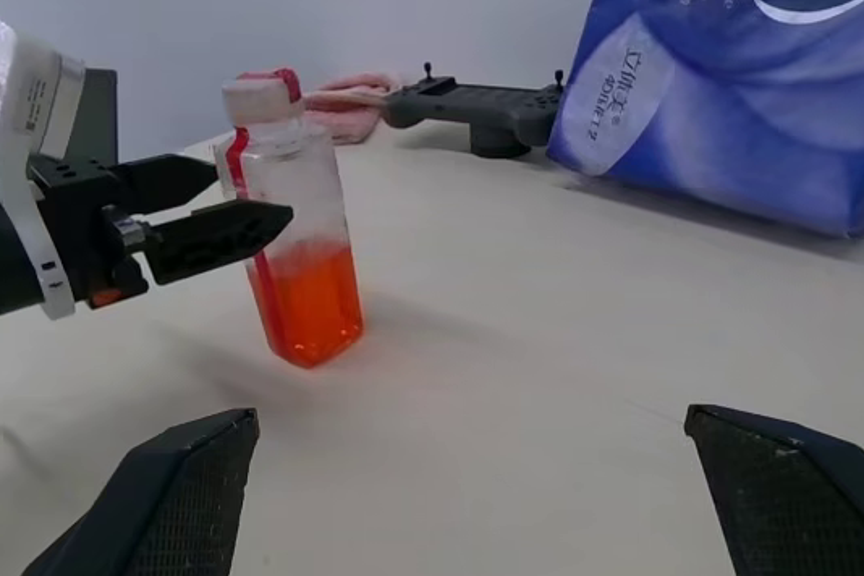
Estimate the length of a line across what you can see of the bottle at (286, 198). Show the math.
Real size: about 16.2 cm
Edges: (261, 73), (320, 365)
Size in pixels = sqrt((320 - 261)^2 + (365 - 73)^2) = 298 px
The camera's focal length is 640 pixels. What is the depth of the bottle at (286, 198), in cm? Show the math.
Distance from the camera = focal length * real size / size in pixels = 640 * 16.2 / 298 = 34.8 cm
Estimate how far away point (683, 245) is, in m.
0.46
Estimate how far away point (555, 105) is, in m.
0.58
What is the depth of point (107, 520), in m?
0.07
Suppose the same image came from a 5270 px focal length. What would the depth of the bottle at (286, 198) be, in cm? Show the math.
Distance from the camera = focal length * real size / size in pixels = 5270 * 16.2 / 298 = 286.5 cm
